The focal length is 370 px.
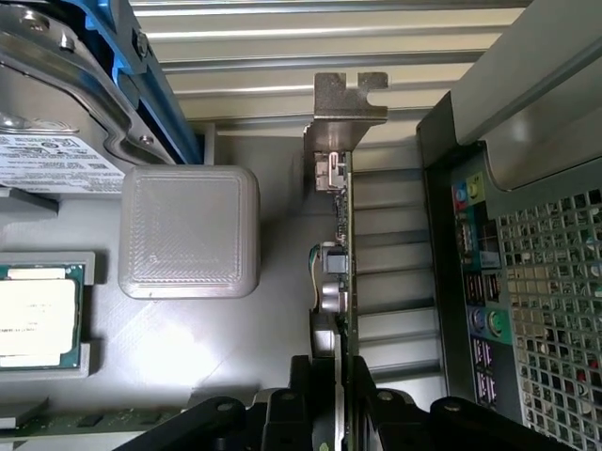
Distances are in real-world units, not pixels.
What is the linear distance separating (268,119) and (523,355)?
186 millimetres

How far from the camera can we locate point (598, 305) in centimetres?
12.2

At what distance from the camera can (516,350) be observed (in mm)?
164

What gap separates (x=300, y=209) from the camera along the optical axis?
0.714 ft

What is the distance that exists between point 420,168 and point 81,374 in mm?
222

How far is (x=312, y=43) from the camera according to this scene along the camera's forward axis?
242 mm

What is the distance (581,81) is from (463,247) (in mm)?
102

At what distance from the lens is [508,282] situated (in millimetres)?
168

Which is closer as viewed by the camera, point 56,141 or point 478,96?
point 56,141

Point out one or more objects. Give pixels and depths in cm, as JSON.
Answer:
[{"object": "holder", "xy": [89, 268], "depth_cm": 19.5}, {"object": "grey square block", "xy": [189, 234], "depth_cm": 7.2}, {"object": "grey tray", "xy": [274, 188], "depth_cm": 21.9}, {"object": "gpu", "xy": [340, 255], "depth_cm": 14.0}]

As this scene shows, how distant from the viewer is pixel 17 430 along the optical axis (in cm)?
17.4

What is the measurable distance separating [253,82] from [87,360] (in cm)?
18.6

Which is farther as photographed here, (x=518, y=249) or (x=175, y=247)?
(x=518, y=249)

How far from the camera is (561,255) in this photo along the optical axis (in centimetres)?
13.6

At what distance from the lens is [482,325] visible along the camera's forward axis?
18.9 centimetres

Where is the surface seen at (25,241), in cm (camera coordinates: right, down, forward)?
(-15.1, 0.7, 20.2)

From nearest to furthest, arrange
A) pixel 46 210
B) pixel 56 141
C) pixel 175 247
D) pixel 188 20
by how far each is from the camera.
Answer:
pixel 175 247
pixel 56 141
pixel 46 210
pixel 188 20

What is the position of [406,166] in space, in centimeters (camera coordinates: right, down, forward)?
(6.7, -4.0, 23.1)
